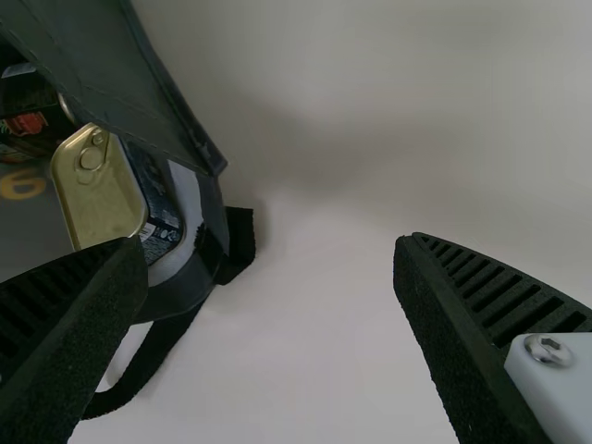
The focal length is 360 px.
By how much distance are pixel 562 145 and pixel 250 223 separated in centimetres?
18.6

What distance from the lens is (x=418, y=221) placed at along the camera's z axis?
0.706 ft

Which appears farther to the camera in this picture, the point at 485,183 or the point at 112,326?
the point at 485,183

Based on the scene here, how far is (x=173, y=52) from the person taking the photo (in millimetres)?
308

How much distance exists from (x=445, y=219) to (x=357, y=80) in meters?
0.11

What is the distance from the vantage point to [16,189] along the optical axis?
31.8 cm

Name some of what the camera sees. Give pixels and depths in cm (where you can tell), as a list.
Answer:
- tin [96, 193]: 23.7 cm
- dark can [30, 116]: 26.1 cm
- bag [102, 66]

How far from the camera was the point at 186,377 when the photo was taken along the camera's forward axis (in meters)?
0.24

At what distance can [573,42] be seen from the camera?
21.1 cm

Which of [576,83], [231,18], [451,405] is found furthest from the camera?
[231,18]

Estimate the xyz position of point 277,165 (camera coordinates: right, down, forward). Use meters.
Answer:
(-0.013, -0.039, 0.253)

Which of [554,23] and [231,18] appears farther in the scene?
[231,18]

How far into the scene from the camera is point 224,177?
26.4 centimetres

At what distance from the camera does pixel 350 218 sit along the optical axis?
0.23m

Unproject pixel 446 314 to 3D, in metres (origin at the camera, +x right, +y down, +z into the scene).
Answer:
(0.032, 0.020, 0.078)

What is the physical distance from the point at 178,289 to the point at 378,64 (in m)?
0.20

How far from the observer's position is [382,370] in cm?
20.3

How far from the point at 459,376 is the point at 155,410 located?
0.23m
